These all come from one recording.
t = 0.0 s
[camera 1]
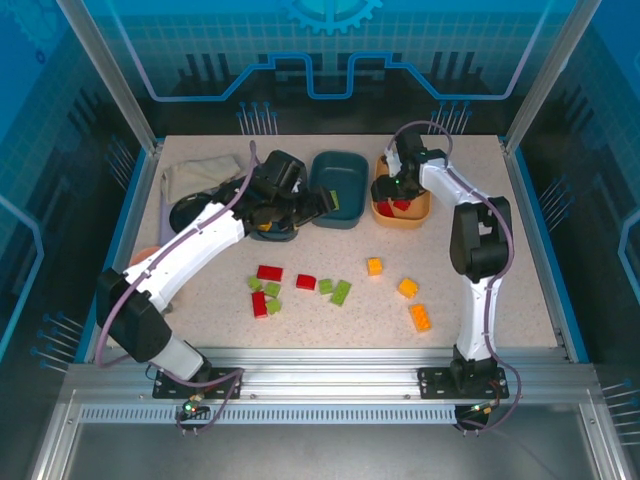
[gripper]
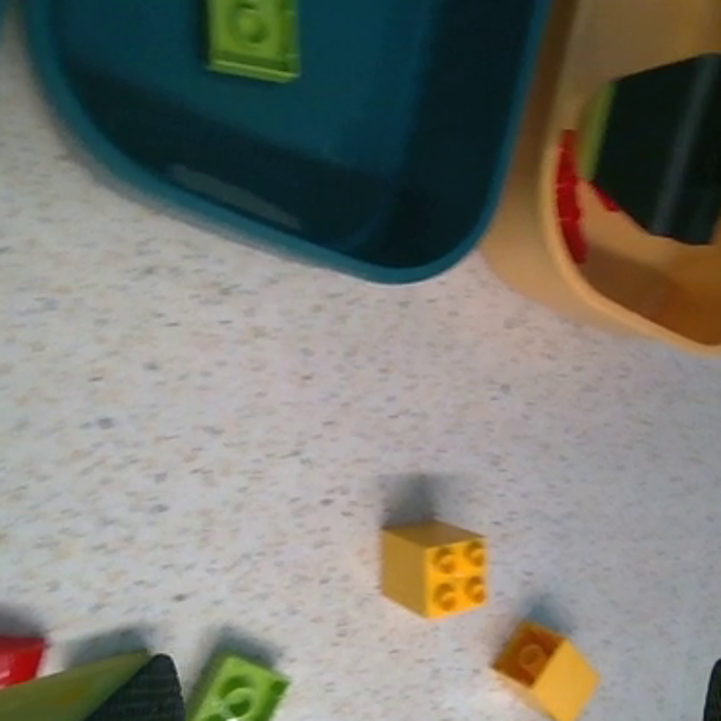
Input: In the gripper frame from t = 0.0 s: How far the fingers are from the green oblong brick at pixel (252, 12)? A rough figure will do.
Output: I'd put it at 27 cm.
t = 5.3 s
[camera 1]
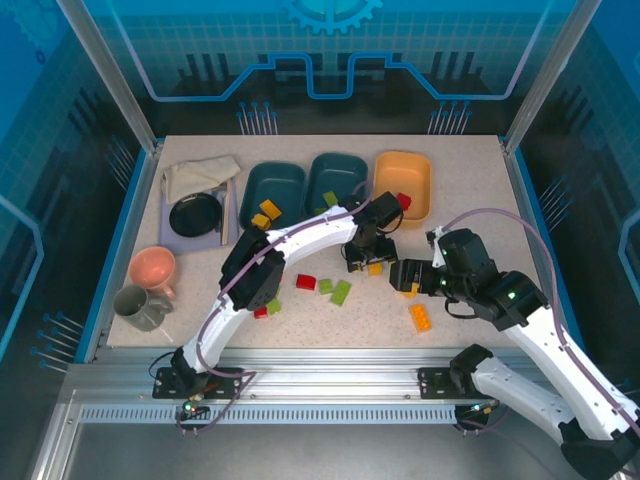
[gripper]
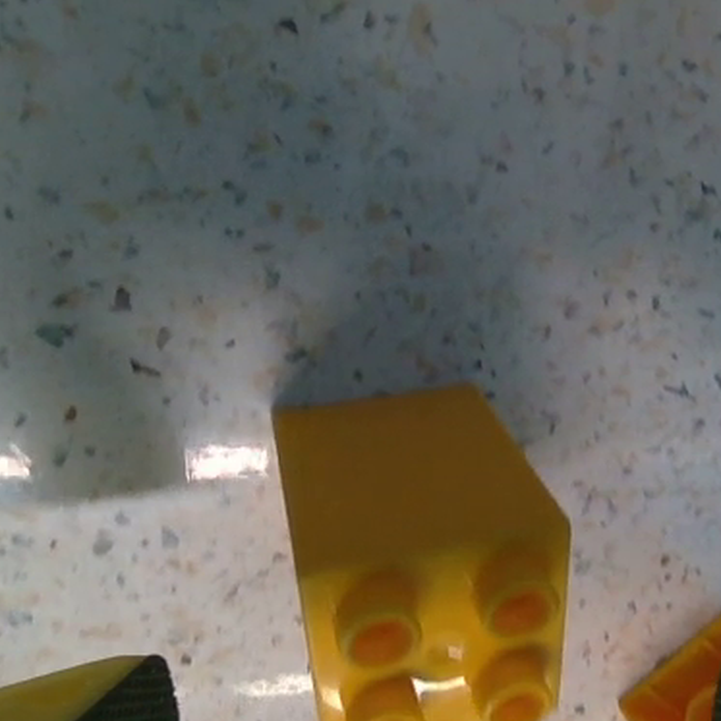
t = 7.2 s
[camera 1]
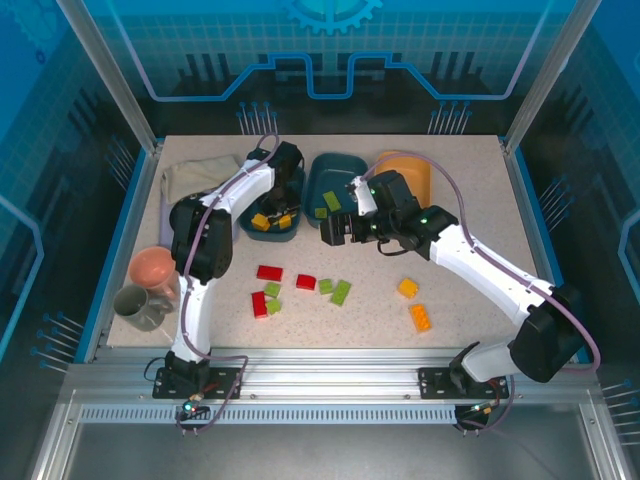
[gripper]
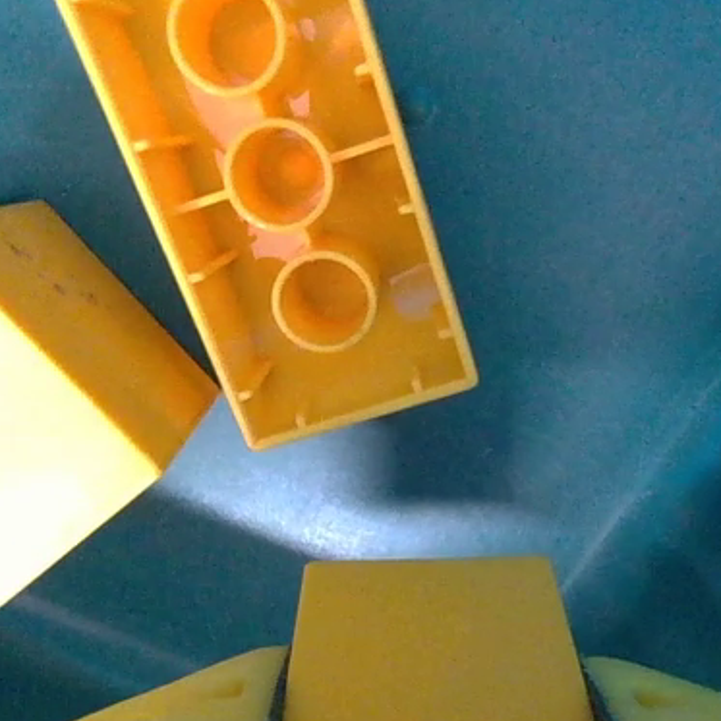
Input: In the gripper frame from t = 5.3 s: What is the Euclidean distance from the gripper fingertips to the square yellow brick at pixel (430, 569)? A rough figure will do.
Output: 2 cm away.
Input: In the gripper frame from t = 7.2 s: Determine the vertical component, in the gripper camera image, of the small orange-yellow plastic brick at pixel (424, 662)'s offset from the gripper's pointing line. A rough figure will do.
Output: 1 cm up in the wrist view.
